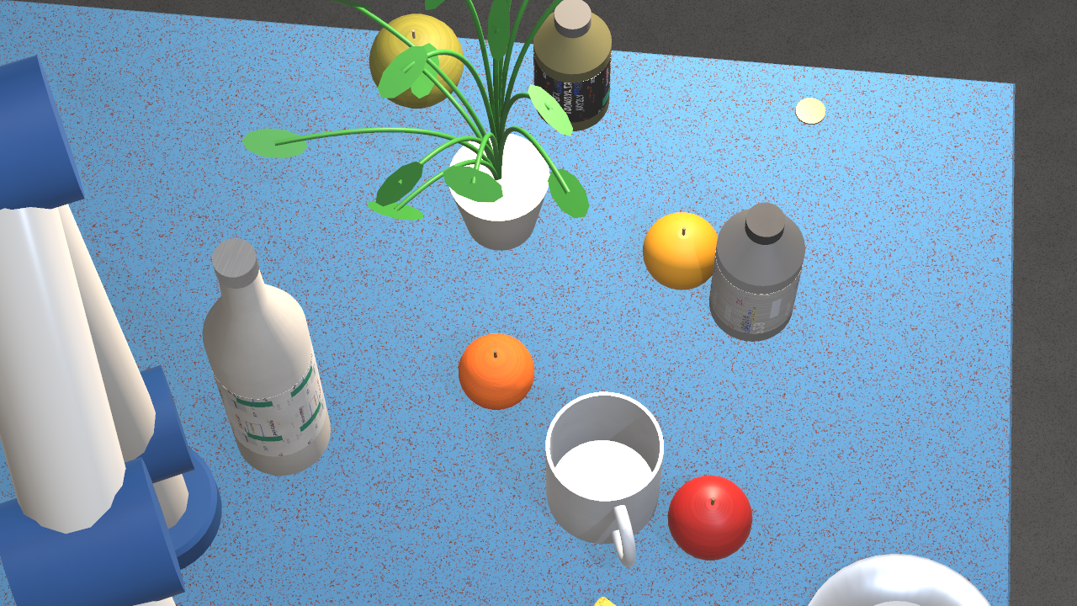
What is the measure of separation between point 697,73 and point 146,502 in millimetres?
851

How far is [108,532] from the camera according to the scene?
3.965 ft

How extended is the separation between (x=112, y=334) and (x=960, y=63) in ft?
5.963

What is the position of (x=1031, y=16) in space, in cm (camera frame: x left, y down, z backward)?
(-66.6, -38.8, -300.9)

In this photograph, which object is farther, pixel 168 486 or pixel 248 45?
pixel 248 45

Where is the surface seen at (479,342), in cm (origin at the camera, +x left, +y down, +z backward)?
(4.7, 3.2, -175.8)

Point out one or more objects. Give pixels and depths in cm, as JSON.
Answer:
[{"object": "bottle", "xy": [575, 62], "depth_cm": 181.6}]

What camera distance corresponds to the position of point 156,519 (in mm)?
1212

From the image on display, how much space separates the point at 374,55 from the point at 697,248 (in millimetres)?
324

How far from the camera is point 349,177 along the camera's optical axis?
74.18 inches

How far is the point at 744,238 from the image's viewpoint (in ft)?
5.623

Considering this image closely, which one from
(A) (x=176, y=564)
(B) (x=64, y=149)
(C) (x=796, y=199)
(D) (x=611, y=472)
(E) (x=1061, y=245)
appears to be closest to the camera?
(B) (x=64, y=149)

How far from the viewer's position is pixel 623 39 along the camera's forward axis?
299.8 centimetres

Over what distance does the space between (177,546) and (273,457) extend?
0.101 meters

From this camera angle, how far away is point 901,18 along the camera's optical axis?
3009mm

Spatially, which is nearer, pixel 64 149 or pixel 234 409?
pixel 64 149

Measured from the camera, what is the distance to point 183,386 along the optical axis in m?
1.799

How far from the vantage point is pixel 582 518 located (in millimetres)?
1695
